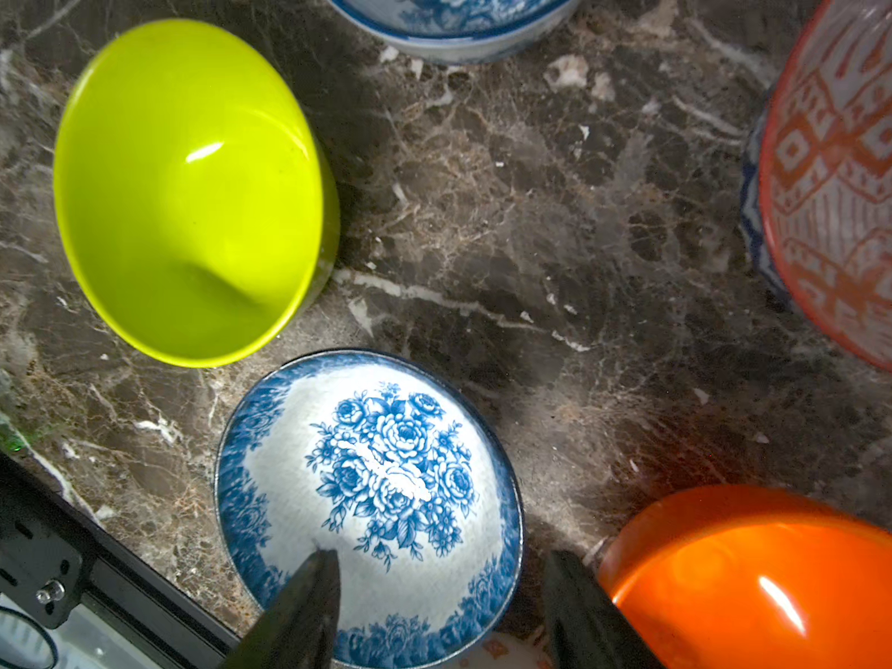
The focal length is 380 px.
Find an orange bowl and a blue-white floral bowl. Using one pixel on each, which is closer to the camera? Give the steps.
Orange bowl: pixel (752, 582), depth ≈ 15.9 cm
Blue-white floral bowl: pixel (364, 464), depth ≈ 18.2 cm
Compare the depths: 15.9 < 18.2
Answer: orange bowl
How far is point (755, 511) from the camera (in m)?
0.11
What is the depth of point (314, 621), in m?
0.08
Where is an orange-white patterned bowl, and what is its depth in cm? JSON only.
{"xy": [873, 147], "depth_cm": 13.0}
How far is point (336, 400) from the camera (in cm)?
17.2
